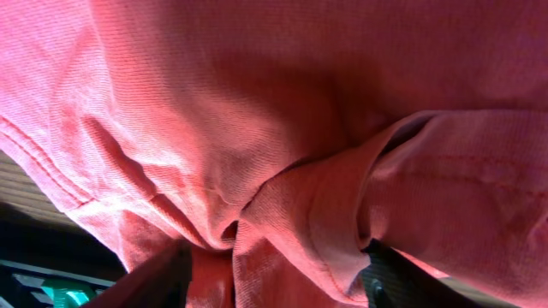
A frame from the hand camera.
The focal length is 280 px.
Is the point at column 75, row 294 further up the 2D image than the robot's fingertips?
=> No.
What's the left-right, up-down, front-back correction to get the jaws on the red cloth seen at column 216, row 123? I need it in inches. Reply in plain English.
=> The TCP reaches the red cloth seen at column 216, row 123 after a tool-frame translation of 0.6 inches to the left, 1.8 inches up and 0.2 inches forward.
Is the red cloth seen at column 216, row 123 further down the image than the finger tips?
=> No.
